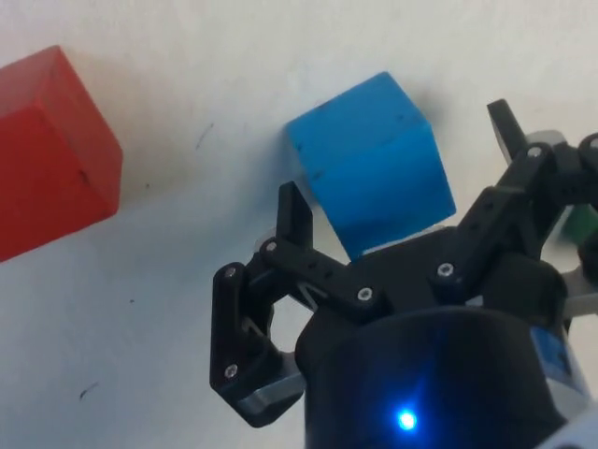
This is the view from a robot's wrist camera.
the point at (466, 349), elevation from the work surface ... 16 cm
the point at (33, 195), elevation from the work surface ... 5 cm
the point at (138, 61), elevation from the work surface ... 0 cm
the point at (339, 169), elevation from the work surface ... 5 cm
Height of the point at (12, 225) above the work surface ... 5 cm
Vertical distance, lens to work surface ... 23 cm
